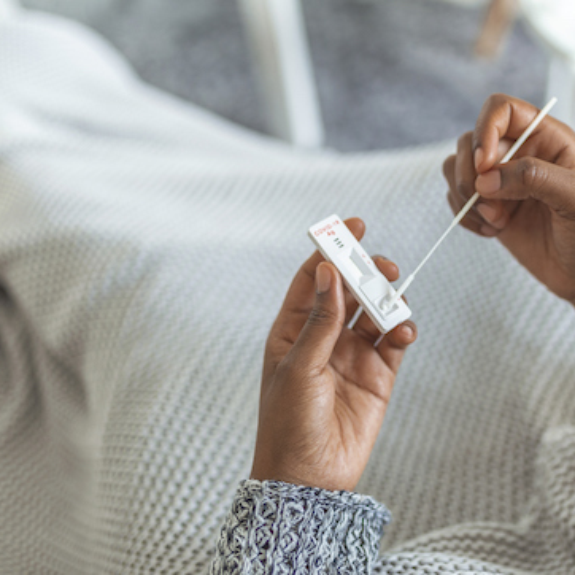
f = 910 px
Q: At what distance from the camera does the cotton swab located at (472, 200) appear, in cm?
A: Close to 49 cm.
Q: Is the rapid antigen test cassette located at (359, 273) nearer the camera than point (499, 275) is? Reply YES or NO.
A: YES.
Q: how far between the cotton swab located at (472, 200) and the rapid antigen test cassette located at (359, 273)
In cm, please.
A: Close to 8 cm.
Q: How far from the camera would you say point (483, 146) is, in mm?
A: It's about 476 mm away.
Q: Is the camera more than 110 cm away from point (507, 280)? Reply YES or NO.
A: NO.
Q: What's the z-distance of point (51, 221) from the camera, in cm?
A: Somewhere near 61 cm.
